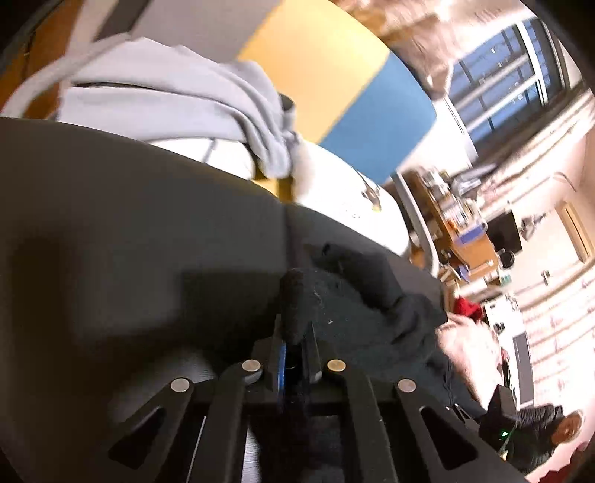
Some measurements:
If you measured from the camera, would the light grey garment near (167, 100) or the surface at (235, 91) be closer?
light grey garment near (167, 100)
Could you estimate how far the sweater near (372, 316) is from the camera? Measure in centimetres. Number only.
23.0
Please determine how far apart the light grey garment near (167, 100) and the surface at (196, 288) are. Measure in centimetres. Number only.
38.8
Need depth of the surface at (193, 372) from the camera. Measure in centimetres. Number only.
13.5
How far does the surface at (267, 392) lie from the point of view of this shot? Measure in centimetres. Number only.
6.7
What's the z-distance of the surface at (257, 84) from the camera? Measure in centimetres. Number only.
45.6
